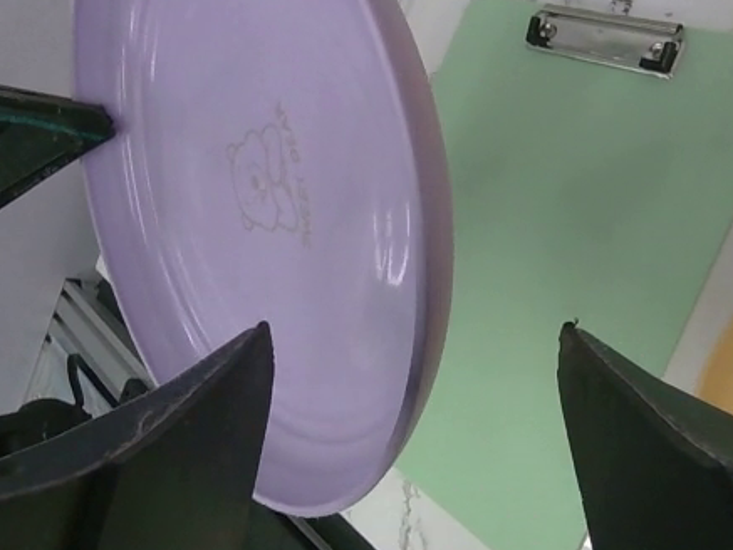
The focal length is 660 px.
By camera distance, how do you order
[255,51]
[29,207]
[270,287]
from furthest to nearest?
[29,207] → [270,287] → [255,51]

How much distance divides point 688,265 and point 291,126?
0.742ft

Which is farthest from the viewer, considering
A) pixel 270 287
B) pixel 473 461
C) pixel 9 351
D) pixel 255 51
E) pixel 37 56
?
pixel 9 351

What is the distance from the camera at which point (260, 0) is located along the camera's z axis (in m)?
0.18

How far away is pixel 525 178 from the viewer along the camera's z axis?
1.275 feet

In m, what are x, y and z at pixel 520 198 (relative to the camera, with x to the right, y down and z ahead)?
(0.094, -0.046, 0.389)

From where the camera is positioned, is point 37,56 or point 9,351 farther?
point 9,351

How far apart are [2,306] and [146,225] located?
604 mm

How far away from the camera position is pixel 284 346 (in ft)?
0.72

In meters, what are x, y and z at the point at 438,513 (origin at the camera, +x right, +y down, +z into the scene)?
(0.045, 0.146, 0.403)

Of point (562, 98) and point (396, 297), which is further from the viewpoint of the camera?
point (562, 98)

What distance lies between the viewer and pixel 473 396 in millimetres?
395

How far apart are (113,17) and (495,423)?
284 millimetres

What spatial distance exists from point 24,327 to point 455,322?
23.70 inches

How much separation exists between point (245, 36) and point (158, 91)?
64 millimetres

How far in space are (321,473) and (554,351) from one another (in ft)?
0.68

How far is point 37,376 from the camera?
826mm

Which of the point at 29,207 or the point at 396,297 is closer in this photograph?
the point at 396,297

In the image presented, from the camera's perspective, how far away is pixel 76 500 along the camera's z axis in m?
0.07

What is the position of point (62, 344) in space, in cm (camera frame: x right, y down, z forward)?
(-34.9, 8.0, 79.1)

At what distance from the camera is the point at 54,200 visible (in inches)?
30.11

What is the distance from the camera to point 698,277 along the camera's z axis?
31.2 cm

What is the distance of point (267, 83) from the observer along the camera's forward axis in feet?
0.64
